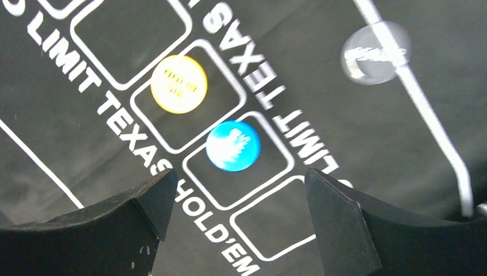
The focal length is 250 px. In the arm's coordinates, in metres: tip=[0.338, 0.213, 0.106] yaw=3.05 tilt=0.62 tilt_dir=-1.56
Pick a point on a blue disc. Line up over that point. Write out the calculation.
Blue disc: pixel (232, 140)
Going straight down, the gripper lands at: (247, 136)
Error right in the picture ≈ -0.014 m
Error up in the picture ≈ -0.004 m
Picture right, in the arm's axes = (cos(yaw), sin(yaw)) = (cos(3.05), sin(3.05)) = (-0.996, 0.091)
Picture up, in the arm's axes = (-sin(yaw), cos(yaw)) = (-0.091, -0.996)
Move = error right × picture right + error up × picture up = -0.014 × (-0.996, 0.091) + (-0.004) × (-0.091, -0.996) = (0.014, 0.003) m
New position = tip + move = (0.338, 0.213) + (0.014, 0.003) = (0.352, 0.216) m
Distance to move = √(0.014² + 0.003²) = 0.014 m
Lined up already (within 0.02 m)? 0.014 < 0.02, so yes
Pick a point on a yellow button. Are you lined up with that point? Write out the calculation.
Yellow button: pixel (178, 81)
Going straight down, the gripper lands at: (247, 136)
Error right in the picture ≈ -0.062 m
Error up in the picture ≈ 0.051 m
Picture right, in the arm's axes = (cos(yaw), sin(yaw)) = (cos(3.05), sin(3.05)) = (-0.996, 0.091)
Picture up, in the arm's axes = (-sin(yaw), cos(yaw)) = (-0.091, -0.996)
Move = error right × picture right + error up × picture up = -0.062 × (-0.996, 0.091) + 0.051 × (-0.091, -0.996) = (0.057, -0.056) m
New position = tip + move = (0.338, 0.213) + (0.057, -0.056) = (0.395, 0.157) m
Distance to move = √(0.057² + (-0.056)²) = 0.080 m
Lined up (within 0.02 m)? 0.080 ≥ 0.02, so no
